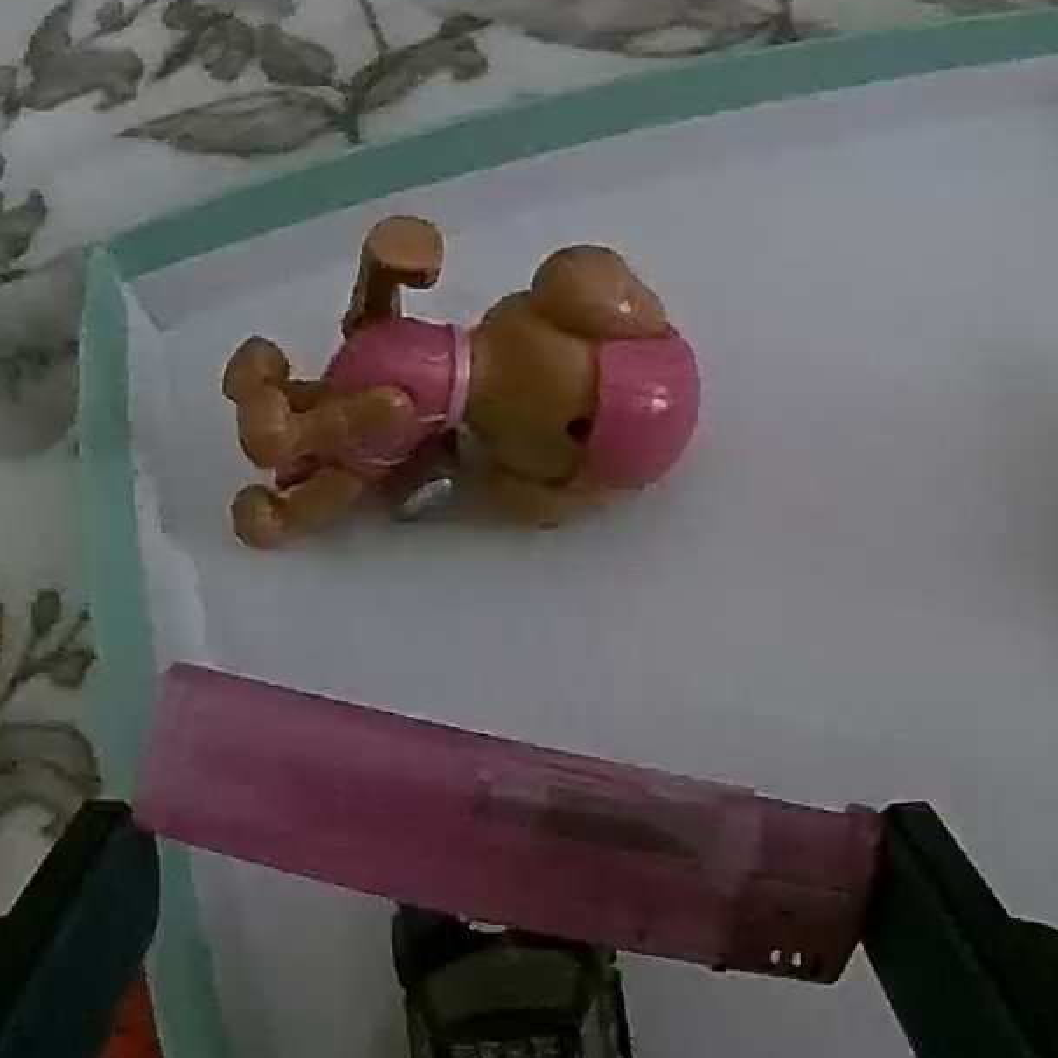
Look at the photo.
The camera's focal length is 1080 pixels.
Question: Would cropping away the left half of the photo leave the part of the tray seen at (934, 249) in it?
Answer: yes

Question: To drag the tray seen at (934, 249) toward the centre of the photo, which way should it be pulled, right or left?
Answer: left

